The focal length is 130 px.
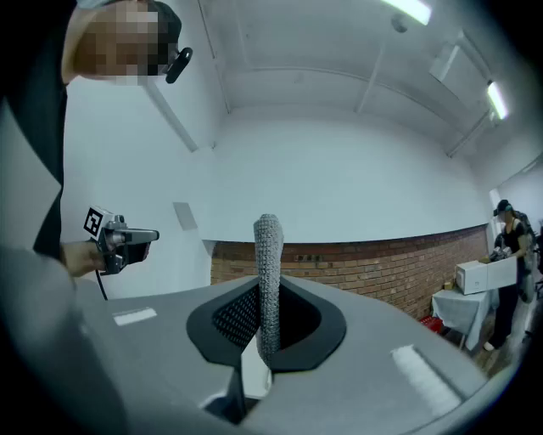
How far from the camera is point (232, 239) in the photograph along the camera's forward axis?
884 mm

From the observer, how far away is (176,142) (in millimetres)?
774

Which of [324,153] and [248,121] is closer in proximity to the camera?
[324,153]

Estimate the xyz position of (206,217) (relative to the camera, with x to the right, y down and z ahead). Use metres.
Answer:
(-0.522, 0.033, 0.946)

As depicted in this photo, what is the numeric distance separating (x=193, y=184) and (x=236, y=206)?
36.4 cm

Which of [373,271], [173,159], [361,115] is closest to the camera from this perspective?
[173,159]

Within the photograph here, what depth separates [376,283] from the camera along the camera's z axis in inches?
32.26

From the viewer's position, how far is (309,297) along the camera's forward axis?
6.1 cm

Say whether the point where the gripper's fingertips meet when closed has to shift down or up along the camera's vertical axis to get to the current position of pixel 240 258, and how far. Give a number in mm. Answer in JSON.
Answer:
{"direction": "down", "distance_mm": 310}

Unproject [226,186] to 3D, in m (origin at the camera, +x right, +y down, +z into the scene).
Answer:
(-0.387, -0.228, 1.016)

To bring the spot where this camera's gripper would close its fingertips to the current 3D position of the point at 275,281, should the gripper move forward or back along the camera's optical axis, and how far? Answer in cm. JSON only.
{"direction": "back", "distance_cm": 2.8}

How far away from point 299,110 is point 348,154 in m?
0.81

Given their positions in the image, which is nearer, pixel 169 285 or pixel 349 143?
pixel 169 285

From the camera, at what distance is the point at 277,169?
102.5 centimetres

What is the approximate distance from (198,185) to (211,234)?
0.39m

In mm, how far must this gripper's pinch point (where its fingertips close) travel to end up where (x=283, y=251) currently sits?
908

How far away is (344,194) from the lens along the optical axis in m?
0.92

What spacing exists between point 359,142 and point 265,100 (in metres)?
1.22

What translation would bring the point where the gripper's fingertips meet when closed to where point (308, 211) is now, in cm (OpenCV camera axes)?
(26.7, -7.2, 79.6)

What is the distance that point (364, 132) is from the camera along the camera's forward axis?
111.0cm

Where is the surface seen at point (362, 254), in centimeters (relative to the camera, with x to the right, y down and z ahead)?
(75.0, 33.9, 90.7)

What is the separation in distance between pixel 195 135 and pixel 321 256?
56.89 inches

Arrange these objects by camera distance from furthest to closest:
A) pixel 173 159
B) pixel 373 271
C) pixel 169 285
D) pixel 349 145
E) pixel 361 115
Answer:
pixel 361 115 > pixel 349 145 > pixel 373 271 > pixel 173 159 > pixel 169 285

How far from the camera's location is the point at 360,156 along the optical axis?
101.5 cm

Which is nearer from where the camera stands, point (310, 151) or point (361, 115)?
point (310, 151)

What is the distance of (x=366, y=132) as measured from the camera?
1113mm

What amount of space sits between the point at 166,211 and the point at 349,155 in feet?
5.12
